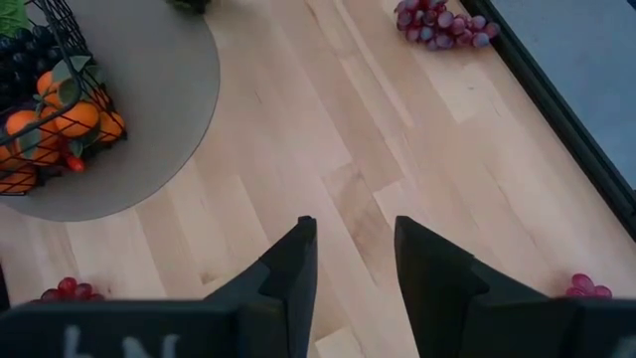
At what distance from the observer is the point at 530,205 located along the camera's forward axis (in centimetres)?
36.3

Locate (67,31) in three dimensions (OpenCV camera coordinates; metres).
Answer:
(-0.307, -0.180, 0.386)

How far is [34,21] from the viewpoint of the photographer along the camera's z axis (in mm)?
483

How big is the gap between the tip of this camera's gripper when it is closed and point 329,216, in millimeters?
270

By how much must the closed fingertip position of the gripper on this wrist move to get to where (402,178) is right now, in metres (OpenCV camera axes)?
(0.089, -0.019, 0.273)

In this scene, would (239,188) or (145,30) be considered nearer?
(239,188)

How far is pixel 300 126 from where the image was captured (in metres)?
0.41

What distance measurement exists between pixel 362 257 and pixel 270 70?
0.27 metres

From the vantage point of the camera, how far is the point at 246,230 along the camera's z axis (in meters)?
0.38

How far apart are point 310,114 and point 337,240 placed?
0.16 meters

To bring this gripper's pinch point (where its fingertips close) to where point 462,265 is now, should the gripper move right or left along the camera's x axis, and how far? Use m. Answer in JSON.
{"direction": "right", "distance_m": 0.021}

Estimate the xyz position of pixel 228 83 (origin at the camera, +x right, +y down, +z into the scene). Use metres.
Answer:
(-0.124, -0.130, 0.435)

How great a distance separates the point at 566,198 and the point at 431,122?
0.17 metres

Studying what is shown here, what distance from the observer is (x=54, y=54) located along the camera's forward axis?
1.235ft

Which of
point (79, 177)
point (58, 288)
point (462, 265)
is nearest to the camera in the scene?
point (462, 265)

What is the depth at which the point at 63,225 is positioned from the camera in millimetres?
403

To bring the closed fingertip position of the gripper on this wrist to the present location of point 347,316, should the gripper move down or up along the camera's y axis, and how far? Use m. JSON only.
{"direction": "down", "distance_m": 0.132}

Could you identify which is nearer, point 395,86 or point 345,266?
point 345,266

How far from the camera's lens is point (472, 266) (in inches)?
2.74

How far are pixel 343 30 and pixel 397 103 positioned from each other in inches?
5.22

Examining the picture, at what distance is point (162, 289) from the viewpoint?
374mm

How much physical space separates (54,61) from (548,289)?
0.62 m

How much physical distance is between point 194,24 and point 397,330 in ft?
1.58

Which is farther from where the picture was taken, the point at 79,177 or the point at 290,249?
the point at 79,177

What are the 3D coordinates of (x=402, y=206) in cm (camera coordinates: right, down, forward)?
(9.7, 3.2, 37.4)

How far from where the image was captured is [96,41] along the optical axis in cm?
46.5

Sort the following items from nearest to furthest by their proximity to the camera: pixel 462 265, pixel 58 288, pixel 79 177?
pixel 462 265 → pixel 58 288 → pixel 79 177
